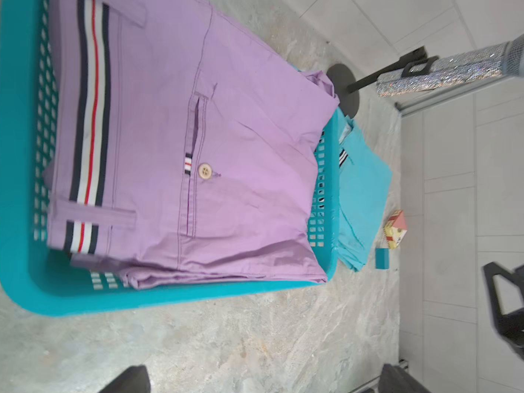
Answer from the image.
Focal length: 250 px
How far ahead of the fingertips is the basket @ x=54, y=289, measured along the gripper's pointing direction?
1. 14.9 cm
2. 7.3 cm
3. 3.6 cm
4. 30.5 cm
2. 7.3 cm
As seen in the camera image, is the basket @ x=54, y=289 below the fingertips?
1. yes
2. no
2. no
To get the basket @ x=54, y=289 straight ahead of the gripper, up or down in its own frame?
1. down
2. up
1. down
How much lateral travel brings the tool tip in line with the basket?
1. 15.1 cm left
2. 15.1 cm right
1. 15.1 cm left
